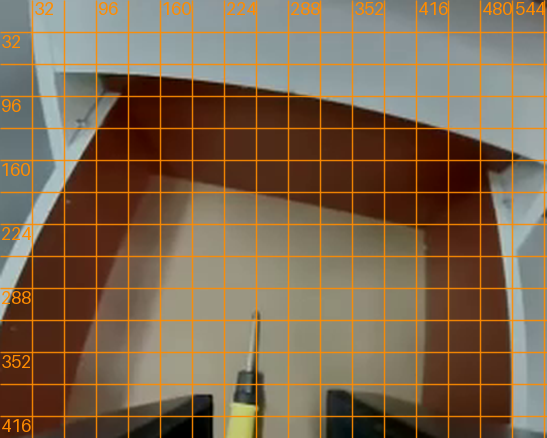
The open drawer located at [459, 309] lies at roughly 20.3 centimeters from the camera.
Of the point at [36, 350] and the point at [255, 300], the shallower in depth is the point at [36, 350].
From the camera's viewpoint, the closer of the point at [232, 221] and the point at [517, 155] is the point at [517, 155].
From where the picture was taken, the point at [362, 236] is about 27.9 centimeters away.
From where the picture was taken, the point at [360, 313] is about 24.3 centimeters away.
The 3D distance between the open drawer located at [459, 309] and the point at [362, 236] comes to 10.6 centimeters.
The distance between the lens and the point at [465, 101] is 14.4 centimeters.
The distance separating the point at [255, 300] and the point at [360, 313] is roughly 8.7 centimeters.
